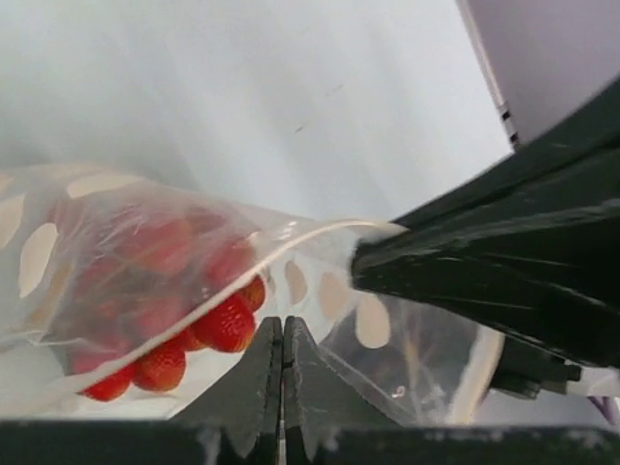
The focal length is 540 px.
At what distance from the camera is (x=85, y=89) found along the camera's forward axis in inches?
13.66

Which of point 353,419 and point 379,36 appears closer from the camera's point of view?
point 353,419

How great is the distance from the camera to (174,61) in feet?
1.27

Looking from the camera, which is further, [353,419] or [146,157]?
[146,157]

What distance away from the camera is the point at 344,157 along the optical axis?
1.594ft

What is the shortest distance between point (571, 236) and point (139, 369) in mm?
225

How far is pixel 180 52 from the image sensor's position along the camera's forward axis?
1.279 ft

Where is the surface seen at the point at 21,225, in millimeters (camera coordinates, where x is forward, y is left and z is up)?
(308, 173, 4)

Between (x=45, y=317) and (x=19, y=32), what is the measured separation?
17.7 cm

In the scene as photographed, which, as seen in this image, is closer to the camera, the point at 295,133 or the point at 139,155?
the point at 139,155

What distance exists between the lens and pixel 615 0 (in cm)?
55.8

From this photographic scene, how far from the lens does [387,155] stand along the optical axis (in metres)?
0.52

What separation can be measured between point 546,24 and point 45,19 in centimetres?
51.9

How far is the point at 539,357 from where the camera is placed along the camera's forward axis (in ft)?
1.36

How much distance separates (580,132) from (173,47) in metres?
0.32

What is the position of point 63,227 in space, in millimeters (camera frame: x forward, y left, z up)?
(310, 147, 4)

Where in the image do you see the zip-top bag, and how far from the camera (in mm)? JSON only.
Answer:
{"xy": [10, 233], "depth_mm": 306}

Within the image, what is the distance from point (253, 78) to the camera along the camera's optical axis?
1.404 ft

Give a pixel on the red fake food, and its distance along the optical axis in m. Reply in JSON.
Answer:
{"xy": [161, 368], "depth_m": 0.282}
